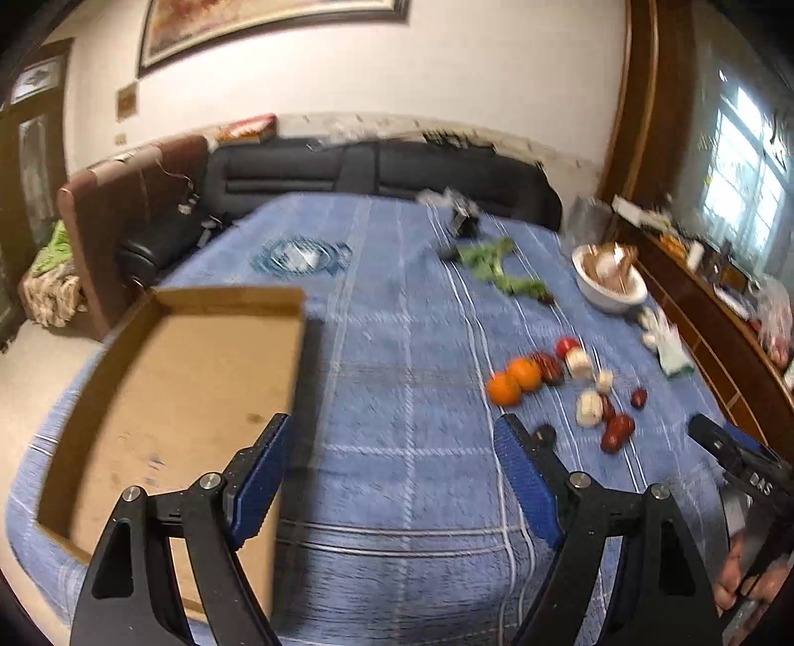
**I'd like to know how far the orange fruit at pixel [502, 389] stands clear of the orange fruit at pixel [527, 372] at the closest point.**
0.011 meters

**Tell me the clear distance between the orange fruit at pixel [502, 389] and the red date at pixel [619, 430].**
0.096 meters

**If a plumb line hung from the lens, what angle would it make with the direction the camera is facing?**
52 deg

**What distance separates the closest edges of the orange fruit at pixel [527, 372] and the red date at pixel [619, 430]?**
0.083 meters

